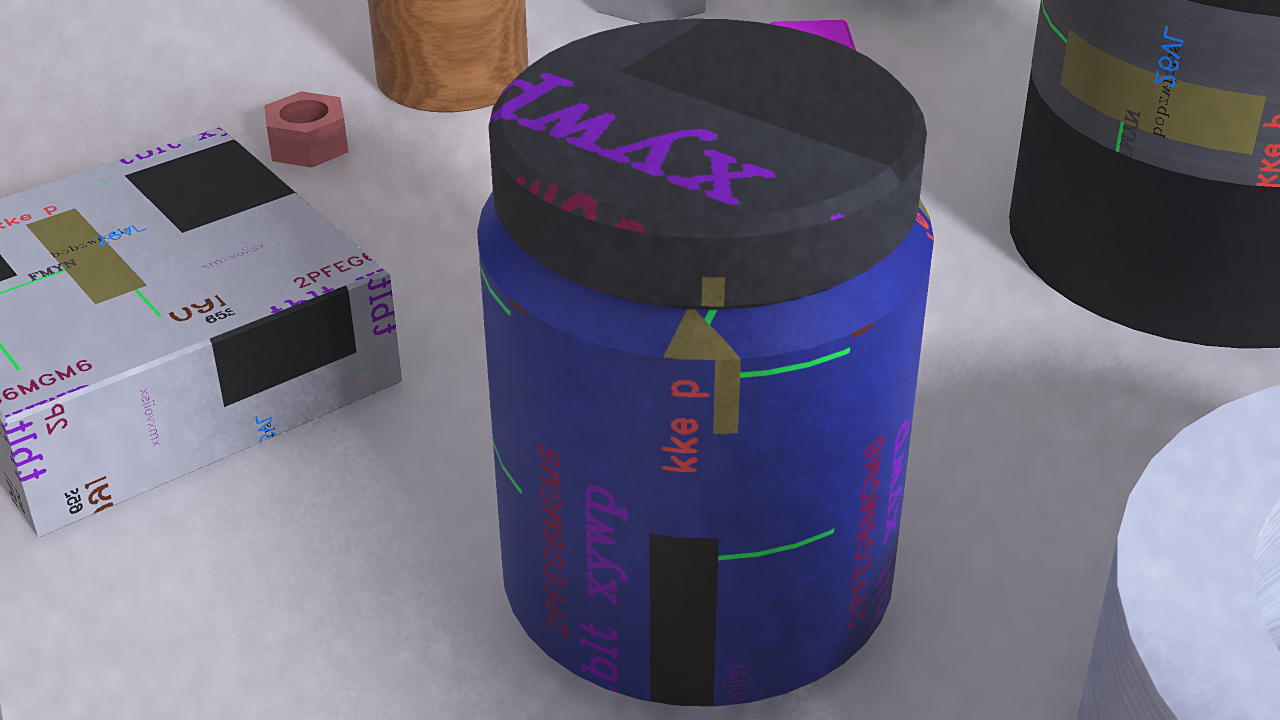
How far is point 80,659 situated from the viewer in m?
0.288

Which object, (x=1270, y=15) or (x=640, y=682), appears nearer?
(x=640, y=682)

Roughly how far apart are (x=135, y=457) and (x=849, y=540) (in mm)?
140

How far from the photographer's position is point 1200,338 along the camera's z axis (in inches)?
14.11

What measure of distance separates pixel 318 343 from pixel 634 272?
0.122 m

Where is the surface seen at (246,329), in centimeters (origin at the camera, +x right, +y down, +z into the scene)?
(-7.5, -0.6, 31.8)

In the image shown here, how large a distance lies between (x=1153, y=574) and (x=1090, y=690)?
25 mm

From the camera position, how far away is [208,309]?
1.057 feet

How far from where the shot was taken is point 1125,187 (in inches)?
13.70

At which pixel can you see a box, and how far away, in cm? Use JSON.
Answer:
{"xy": [172, 324], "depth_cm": 31.8}

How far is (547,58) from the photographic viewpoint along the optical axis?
258 mm

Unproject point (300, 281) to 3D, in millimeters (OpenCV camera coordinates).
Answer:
(-67, -15, 330)

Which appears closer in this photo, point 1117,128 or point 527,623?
point 527,623

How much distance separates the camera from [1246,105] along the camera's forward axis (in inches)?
12.81

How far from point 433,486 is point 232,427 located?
0.041 meters

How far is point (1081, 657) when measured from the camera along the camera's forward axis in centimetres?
28.7

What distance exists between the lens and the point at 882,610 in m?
0.284

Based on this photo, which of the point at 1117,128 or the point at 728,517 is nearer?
the point at 728,517
